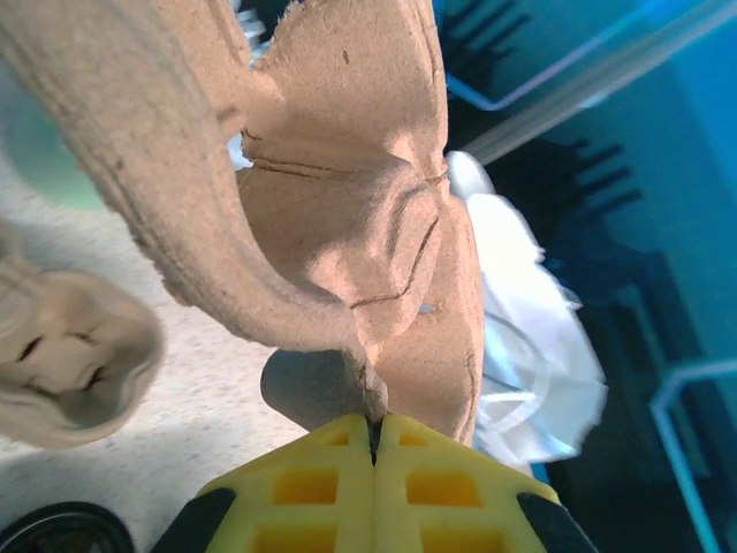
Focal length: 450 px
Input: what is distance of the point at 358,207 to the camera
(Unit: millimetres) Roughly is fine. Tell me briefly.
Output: 90 millimeters, roughly.
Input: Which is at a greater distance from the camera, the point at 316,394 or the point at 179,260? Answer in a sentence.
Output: The point at 316,394 is farther.
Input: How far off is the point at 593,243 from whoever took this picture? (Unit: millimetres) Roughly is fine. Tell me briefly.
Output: 778 millimeters.
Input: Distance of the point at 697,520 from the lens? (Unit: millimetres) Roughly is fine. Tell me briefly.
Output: Somewhere near 658 millimeters.
